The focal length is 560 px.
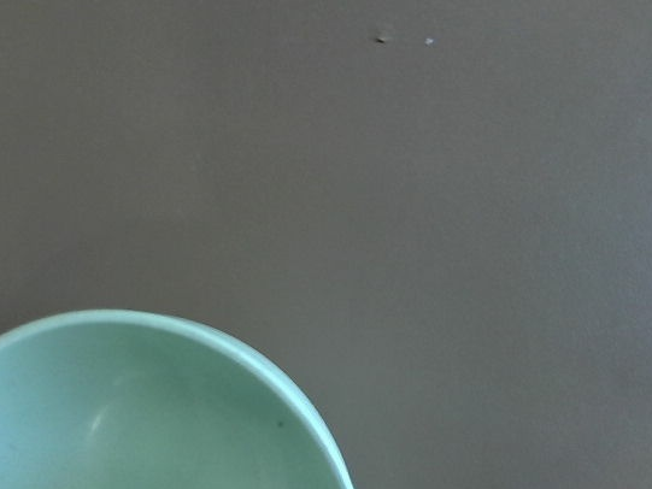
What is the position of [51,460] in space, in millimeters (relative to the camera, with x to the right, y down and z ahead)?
(-87, 68, 173)

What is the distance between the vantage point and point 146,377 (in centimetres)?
18.0

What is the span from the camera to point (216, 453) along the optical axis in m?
0.185

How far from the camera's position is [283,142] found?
0.195m

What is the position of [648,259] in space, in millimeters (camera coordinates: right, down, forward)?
(108, 5, 189)

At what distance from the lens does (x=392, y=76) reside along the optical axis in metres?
0.192

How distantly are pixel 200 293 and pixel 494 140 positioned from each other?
0.115m

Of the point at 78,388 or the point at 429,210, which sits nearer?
the point at 78,388

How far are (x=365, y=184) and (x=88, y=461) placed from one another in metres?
0.130

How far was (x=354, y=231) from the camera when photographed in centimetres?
19.5

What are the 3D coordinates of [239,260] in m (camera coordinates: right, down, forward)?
(-0.031, 0.006, 0.198)

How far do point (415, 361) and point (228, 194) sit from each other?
0.290ft

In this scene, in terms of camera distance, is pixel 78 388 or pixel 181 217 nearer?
pixel 78 388

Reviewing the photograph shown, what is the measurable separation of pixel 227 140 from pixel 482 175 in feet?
0.293

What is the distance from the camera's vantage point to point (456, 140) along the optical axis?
19.1 cm

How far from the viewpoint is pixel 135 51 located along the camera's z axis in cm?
19.6

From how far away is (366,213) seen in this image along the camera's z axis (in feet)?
0.637

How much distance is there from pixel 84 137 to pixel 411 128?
0.382ft

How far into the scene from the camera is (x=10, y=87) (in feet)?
0.654

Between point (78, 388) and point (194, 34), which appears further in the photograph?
point (194, 34)

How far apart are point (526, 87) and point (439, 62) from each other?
0.030 metres
